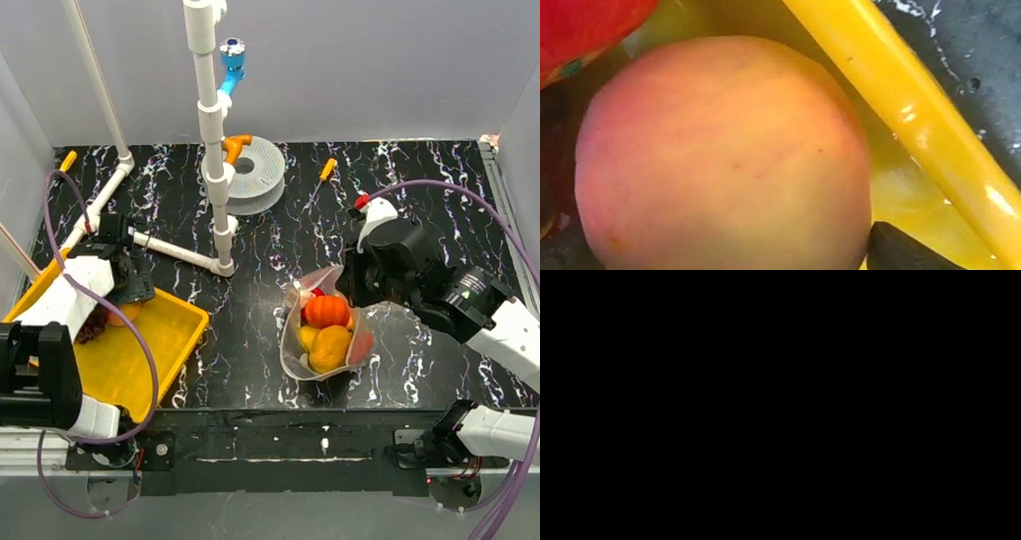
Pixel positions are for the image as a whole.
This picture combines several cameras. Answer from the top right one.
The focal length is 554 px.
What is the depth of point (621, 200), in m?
0.114
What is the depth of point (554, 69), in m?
0.111
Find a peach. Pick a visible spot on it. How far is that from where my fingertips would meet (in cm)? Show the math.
Where the fingertips would meet: pixel (735, 232), depth ≈ 14.9 cm
Peach: pixel (724, 188), depth ≈ 11.1 cm
Forward = object depth − fingertip depth = 11.1 − 14.9 = -3.8 cm
Right of the fingertips ≈ -0.2 cm
Down from the fingertips ≈ -1.4 cm
Total distance = √(forward² + right² + down²) = √((-3.8)² + (-0.2)² + (-1.4)²) = 4.1 cm
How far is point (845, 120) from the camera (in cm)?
12.6
